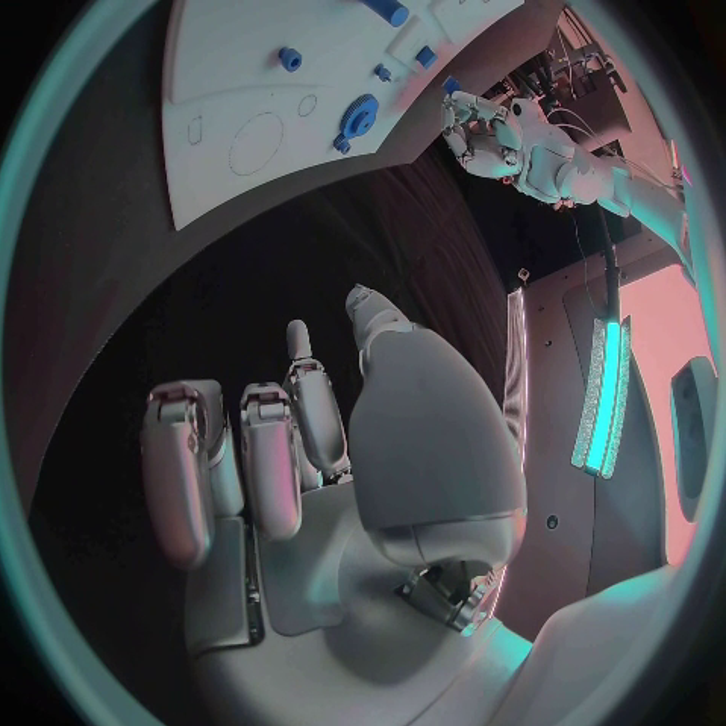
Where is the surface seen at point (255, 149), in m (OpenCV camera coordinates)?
(-0.113, -0.181, 0.151)

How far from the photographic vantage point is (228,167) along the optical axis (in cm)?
14.0

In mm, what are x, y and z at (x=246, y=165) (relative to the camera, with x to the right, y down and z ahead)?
(-126, -172, 160)

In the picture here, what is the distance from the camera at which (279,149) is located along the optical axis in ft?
0.59

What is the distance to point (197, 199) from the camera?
13.6cm

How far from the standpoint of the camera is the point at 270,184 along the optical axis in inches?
8.61

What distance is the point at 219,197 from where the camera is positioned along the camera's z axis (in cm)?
16.2

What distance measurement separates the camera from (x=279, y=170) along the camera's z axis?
21.1 centimetres

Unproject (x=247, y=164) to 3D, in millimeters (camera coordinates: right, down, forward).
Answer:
(-125, -174, 160)

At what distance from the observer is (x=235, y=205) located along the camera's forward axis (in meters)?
0.19

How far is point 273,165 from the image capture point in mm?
196

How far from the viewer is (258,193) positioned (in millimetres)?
211
